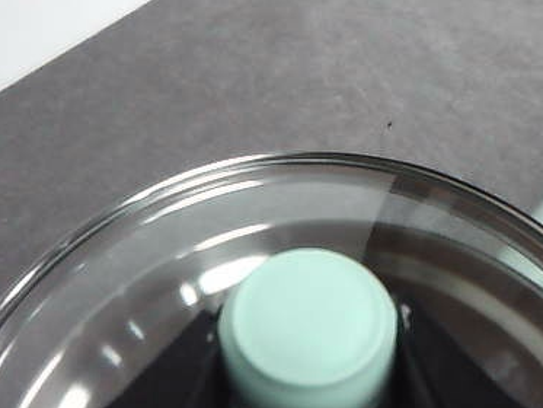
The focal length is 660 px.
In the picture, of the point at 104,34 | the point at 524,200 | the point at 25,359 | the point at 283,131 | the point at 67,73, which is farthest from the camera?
the point at 104,34

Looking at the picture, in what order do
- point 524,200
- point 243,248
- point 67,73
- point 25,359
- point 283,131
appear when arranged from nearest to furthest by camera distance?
1. point 25,359
2. point 243,248
3. point 524,200
4. point 283,131
5. point 67,73

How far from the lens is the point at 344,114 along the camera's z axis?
0.487 metres

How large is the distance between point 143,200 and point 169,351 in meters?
0.081

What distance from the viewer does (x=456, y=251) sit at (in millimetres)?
171

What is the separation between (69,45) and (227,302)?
1.708 feet

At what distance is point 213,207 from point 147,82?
375mm

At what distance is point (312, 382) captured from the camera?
10.1 centimetres

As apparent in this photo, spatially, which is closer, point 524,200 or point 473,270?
point 473,270

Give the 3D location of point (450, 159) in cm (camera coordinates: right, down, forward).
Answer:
(12.1, -3.0, 44.2)

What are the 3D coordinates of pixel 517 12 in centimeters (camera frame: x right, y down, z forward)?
(22.0, -17.1, 57.3)

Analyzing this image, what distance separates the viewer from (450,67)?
1.707 feet

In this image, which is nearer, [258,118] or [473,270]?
[473,270]

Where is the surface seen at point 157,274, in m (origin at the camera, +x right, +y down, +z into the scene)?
(-0.029, 0.018, 0.174)

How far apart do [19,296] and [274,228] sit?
6.5 cm

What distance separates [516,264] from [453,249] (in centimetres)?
1.6

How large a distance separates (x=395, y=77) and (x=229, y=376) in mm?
439

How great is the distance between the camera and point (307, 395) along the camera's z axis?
101mm

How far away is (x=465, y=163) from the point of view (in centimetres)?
43.8

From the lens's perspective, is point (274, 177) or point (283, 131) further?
point (283, 131)

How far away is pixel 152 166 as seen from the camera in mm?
459

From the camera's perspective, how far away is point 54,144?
1.588ft

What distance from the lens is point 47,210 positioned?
436mm
